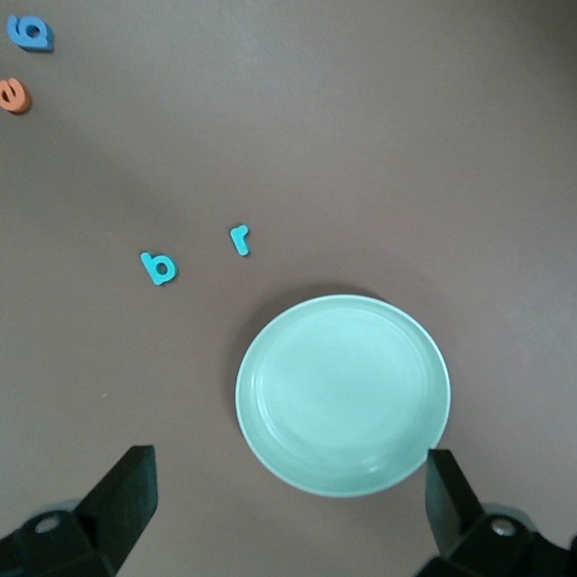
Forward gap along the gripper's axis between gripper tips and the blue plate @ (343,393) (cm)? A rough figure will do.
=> 28cm.
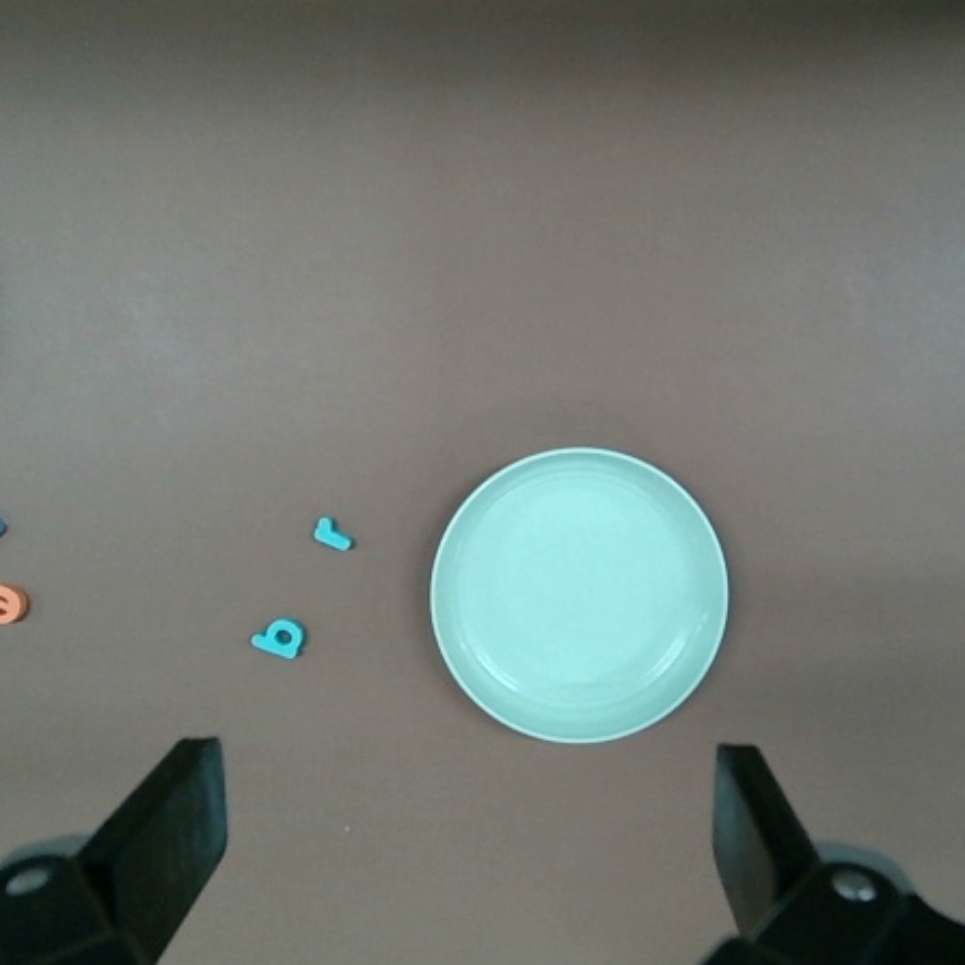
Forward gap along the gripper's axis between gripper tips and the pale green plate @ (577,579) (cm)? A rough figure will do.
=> 41cm.
